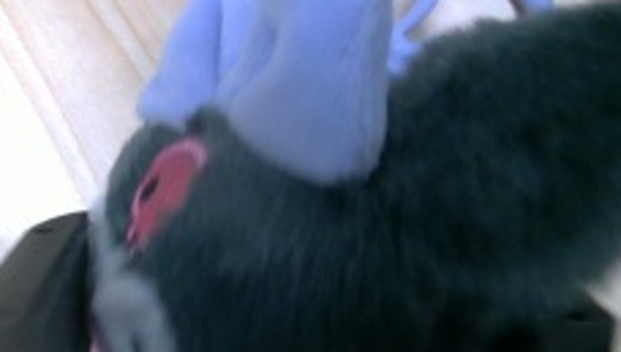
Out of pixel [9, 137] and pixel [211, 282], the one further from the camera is pixel [9, 137].
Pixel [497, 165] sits 8.0 cm from the camera.
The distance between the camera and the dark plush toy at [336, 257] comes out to 7.4 cm.
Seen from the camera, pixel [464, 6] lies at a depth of 12.4 cm.
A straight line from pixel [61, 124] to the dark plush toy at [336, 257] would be 8.8 cm long.
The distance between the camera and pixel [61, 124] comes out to 13.3 cm.
